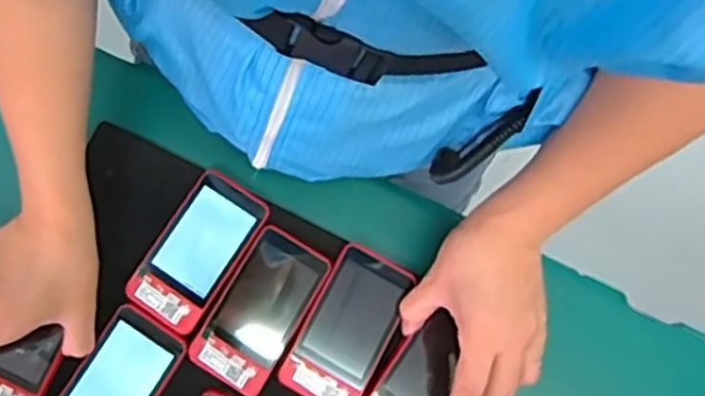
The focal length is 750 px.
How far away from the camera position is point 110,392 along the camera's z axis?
54.8cm

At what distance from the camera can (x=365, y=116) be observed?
42.7 centimetres

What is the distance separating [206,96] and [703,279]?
5.174 feet

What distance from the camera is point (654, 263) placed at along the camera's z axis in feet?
6.031

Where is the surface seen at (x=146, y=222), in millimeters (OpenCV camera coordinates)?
(-164, 19, 571)

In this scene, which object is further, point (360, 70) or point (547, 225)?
point (547, 225)

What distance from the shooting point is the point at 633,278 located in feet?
6.040

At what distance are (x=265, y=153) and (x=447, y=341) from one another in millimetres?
253

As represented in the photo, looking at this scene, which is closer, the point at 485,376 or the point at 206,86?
the point at 206,86

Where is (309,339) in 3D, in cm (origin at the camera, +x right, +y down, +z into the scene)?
(-3.6, 10.6, 57.6)

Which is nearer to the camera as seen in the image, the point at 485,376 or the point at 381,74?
the point at 381,74

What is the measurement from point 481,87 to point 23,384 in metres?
0.391

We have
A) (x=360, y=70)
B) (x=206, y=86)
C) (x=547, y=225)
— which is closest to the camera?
(x=360, y=70)

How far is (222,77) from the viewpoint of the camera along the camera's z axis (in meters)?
0.421

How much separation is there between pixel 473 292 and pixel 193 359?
0.210 meters

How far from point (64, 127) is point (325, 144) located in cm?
16.9

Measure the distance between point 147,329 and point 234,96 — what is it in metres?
0.227

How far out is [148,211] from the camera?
22.55 inches

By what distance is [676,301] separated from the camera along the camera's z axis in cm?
179.0

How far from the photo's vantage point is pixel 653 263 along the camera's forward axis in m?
1.837

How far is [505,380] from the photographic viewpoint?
0.550 m

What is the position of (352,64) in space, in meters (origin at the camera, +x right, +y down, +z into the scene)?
(-0.002, -0.070, 0.391)

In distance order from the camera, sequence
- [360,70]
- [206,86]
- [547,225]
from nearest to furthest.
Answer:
1. [360,70]
2. [206,86]
3. [547,225]
